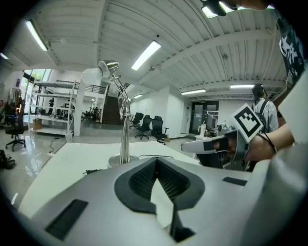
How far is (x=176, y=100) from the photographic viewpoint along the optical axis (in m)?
3.896

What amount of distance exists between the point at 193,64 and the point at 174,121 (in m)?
2.826

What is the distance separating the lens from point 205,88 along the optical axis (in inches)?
107.20

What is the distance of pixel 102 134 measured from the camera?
279.0cm

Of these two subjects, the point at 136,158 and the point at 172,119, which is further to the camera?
the point at 172,119

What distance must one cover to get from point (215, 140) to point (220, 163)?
66 mm

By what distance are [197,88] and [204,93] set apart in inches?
32.95

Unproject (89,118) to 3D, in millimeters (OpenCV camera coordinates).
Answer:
(-5470, -422, 5199)

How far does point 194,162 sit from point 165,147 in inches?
11.16

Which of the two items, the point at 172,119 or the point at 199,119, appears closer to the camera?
the point at 172,119

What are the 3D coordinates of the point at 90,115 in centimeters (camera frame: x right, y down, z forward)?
(-531.2, -62.3, 515.2)

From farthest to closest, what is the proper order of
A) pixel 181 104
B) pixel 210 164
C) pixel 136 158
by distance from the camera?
pixel 181 104 > pixel 136 158 > pixel 210 164

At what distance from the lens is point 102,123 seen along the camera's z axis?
432.8cm

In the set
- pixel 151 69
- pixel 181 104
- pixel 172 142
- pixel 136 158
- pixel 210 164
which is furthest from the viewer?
pixel 181 104

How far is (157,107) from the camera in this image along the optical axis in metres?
4.034

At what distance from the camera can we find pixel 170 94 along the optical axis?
3.530 metres

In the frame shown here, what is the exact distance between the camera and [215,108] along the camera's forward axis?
374.0 centimetres

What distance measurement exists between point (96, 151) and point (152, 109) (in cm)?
408.5

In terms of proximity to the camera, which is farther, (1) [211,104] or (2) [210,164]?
(1) [211,104]

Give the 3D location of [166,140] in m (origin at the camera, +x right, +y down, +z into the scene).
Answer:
(0.594, 0.867, 3.587)

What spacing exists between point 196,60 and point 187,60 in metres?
0.247

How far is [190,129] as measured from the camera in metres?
5.045

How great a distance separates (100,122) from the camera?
13.839 ft
